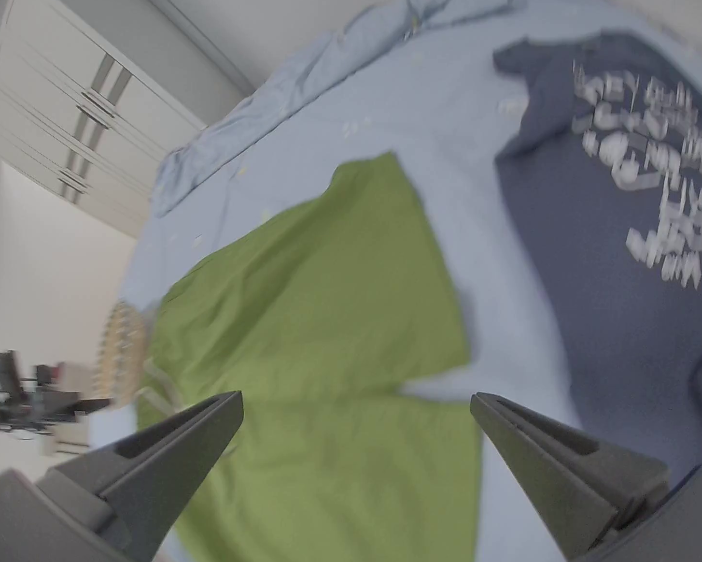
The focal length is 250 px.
The point at (428, 327) or the point at (153, 310): which one is farther away from the camera?
=> The point at (153, 310)
The point at (184, 289) or the point at (458, 284): which one is farther away from the camera?
=> The point at (184, 289)
The point at (407, 252) or the point at (320, 181): which one is farther away from the camera?
=> The point at (320, 181)
What's the 3D distance the point at (407, 252) to the point at (215, 354)?
=> Around 9.3 inches
Looking at this photo, what's the depth of the point at (215, 354)?
=> Around 10.2 inches
